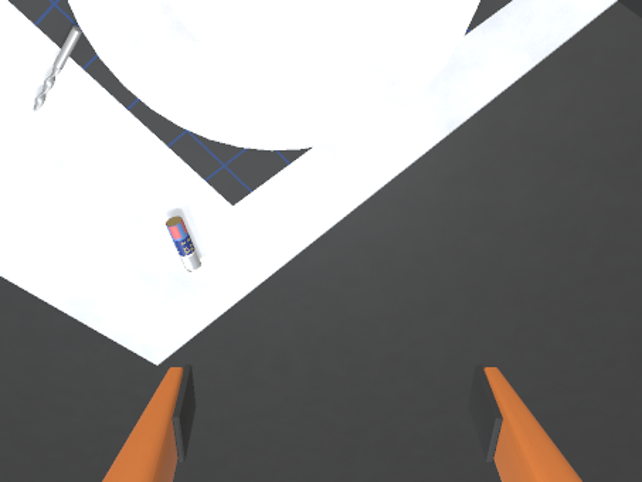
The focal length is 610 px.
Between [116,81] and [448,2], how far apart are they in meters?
0.231

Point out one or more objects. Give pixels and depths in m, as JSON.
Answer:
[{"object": "plate", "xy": [274, 10], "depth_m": 0.400}, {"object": "battery", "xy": [183, 244], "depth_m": 0.504}]

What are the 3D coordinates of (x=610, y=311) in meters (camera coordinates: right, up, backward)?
(0.741, -0.181, -1.600)

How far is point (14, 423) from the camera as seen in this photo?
1.802m

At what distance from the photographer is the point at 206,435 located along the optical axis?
187.1cm

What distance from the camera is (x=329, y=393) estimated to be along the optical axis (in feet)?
5.789

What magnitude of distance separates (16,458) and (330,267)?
126.0 cm

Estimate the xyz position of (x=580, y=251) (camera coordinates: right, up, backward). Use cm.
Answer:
(61.3, -2.6, -147.4)

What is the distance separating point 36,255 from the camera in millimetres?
522

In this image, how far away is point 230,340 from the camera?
161.7 cm

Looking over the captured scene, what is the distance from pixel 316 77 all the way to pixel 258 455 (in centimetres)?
172.7

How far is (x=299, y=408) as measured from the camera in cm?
180.4

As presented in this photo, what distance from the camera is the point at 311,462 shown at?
1.977 metres

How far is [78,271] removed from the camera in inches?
21.06
